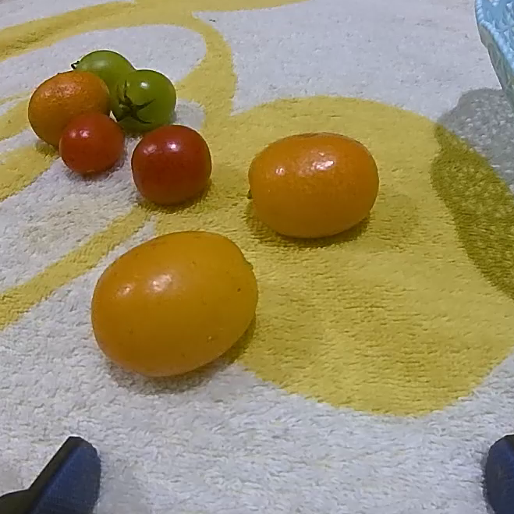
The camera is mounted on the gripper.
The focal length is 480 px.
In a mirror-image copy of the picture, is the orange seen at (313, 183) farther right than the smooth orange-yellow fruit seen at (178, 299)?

No

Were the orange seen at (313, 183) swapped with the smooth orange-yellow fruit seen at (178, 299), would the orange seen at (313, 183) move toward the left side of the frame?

Yes

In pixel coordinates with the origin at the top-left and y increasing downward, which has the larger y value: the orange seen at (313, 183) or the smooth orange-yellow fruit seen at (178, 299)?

The smooth orange-yellow fruit

